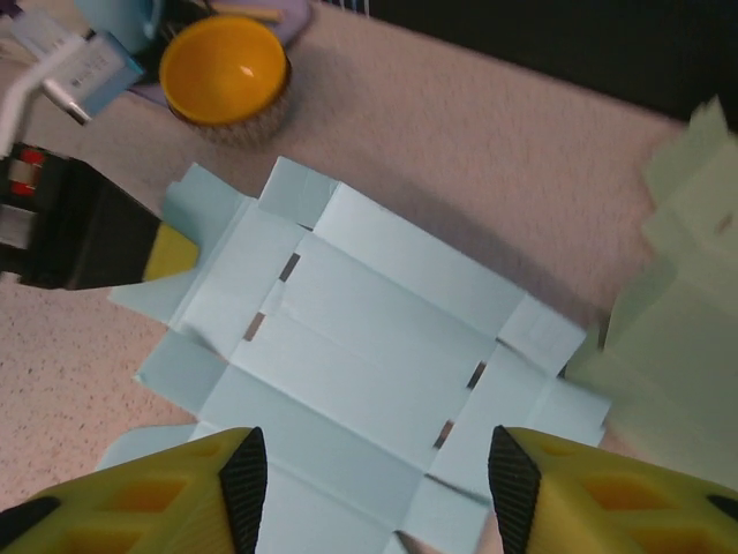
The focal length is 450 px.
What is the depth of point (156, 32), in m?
0.516
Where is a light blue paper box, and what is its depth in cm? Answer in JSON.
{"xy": [375, 329], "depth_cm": 29.7}
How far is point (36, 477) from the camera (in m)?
0.325
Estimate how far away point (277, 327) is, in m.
0.291
